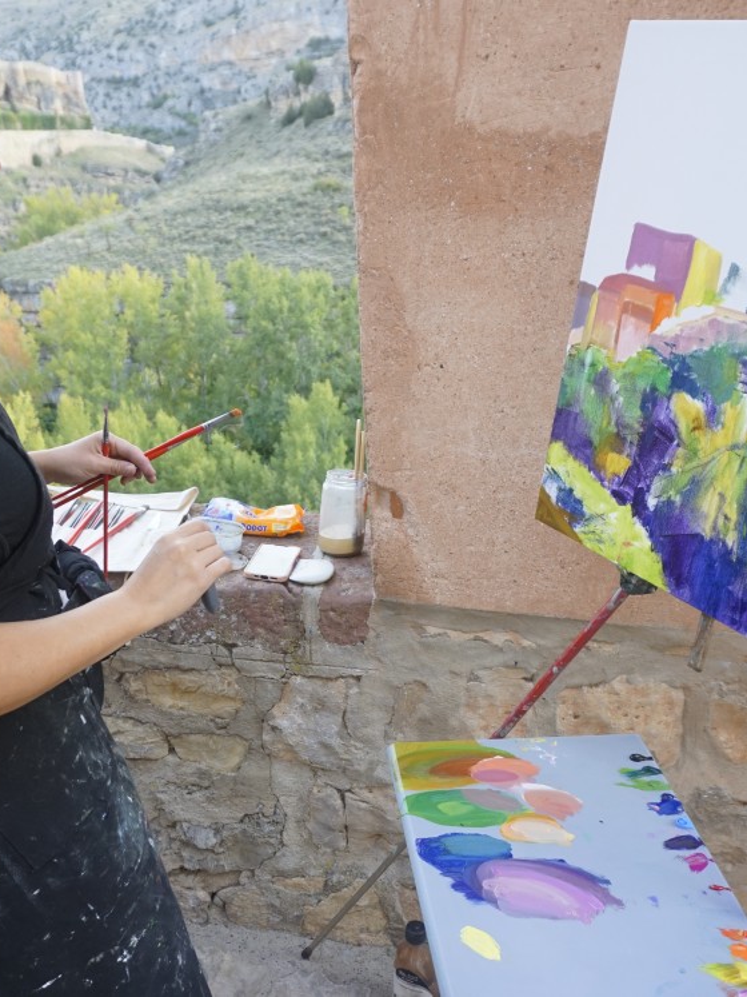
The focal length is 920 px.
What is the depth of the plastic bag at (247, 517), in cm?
202.5
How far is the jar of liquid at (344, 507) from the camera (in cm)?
187.8
